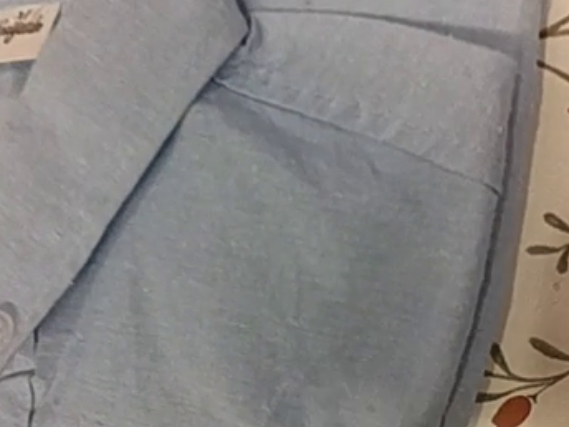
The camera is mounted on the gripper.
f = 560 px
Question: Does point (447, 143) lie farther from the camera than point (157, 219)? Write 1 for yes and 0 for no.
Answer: 0

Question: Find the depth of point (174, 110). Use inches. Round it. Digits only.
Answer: 5

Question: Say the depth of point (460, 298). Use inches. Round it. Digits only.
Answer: 4

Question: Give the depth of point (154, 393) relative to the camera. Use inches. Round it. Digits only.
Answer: 5

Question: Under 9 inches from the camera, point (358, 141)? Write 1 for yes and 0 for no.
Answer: 1

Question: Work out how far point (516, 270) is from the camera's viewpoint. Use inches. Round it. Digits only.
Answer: 5

